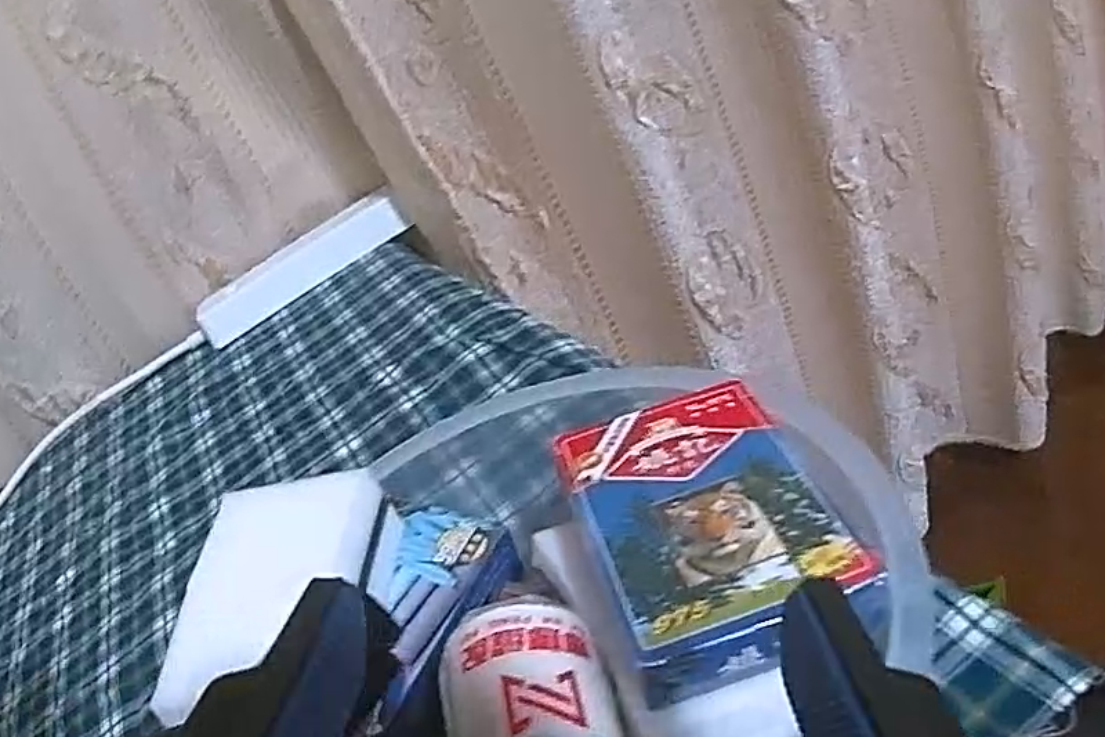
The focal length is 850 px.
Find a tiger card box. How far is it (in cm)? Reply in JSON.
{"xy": [698, 515], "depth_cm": 20.3}
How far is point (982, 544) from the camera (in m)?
1.032
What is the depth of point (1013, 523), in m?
1.030
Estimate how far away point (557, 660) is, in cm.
18.0
